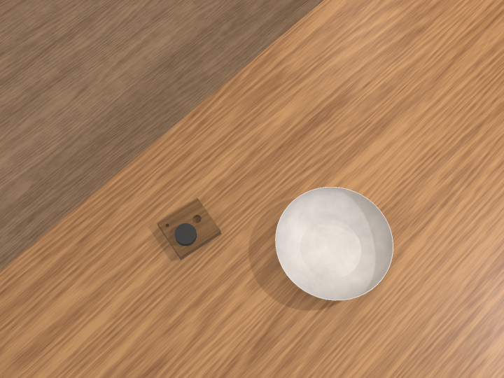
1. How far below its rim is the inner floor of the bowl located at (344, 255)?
~45 mm
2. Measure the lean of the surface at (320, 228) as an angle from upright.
~90°
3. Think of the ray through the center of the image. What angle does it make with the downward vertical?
~22°
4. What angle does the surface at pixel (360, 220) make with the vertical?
~58°
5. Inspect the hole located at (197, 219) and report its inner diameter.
~16 mm
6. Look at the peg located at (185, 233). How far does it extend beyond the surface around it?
~13 mm
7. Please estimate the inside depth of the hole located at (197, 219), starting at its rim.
~11 mm
